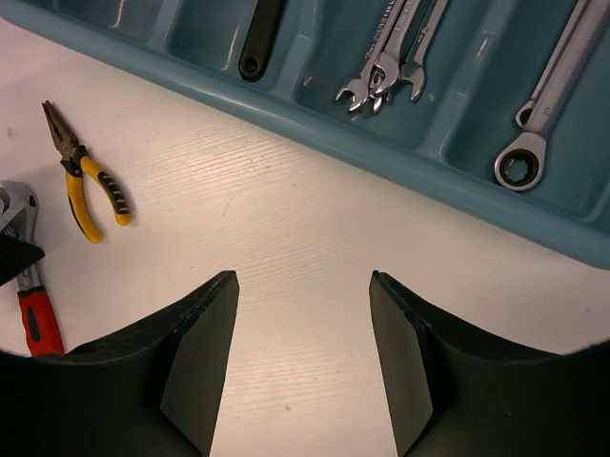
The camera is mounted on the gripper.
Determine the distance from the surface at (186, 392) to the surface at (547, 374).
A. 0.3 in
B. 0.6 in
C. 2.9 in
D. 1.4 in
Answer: C
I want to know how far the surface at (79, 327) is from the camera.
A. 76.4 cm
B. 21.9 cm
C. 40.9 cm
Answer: C
